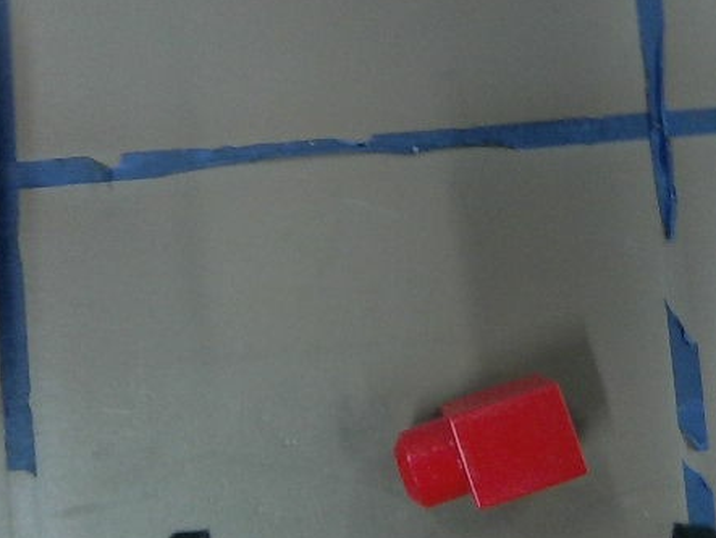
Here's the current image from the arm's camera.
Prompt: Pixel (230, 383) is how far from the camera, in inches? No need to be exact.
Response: 11

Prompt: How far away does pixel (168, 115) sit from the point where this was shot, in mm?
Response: 274

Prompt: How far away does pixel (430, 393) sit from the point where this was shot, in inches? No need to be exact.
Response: 11

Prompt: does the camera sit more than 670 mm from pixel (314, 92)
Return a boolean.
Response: False

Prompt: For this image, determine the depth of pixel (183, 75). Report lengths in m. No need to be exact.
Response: 0.27

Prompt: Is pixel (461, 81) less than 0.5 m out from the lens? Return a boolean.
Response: True

